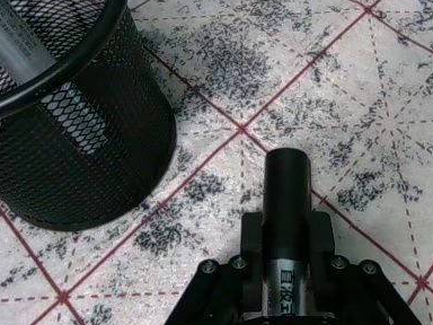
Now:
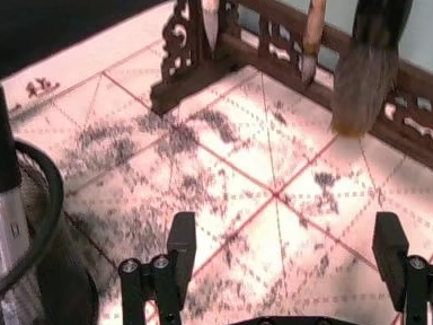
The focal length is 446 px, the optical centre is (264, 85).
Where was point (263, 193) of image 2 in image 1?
[352, 8]
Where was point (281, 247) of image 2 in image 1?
[378, 66]
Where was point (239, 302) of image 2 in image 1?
[333, 123]
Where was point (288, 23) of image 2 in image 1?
out of view
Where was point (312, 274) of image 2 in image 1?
[417, 94]
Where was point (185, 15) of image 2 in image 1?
out of view
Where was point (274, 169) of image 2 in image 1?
out of view
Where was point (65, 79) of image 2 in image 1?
out of view
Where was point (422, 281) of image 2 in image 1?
on the gripper
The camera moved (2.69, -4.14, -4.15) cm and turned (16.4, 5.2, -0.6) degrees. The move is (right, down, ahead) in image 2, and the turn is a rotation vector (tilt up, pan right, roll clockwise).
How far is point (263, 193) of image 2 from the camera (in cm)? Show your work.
In image 1: (352, 8)
Lens distortion: small
Without the rotation = (352, 8) rotated by (-16.4, -5.2, 0.6) degrees = (310, 138)
Parallax in y = 138 - 193 = -55 px
Pixels from centre = 138 - 85 = 53 px
Depth = (focal length · move down - pixels from centre · move ahead) / parallax = (446 · (-4.14) - 53 · (-4.15)) / (-55) = (-1846.44 - (-219.95)) / (-55) = -1626.49 / (-55) = 29.6 cm
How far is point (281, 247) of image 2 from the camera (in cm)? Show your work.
In image 1: (378, 66)
Lens distortion: small
Without the rotation = (378, 66) rotated by (-16.4, -5.2, 0.6) degrees = (338, 196)
Parallax in x = 338 - 281 = 57 px
Pixels from centre = 338 - 264 = 74 px
Depth = (focal length · move right - pixels from centre · move ahead) / parallax = (446 · 2.69 - 74 · (-4.15)) / 57 = (1199.74 - (-307.1)) / 57 = 1506.84 / 57 = 26.4 cm
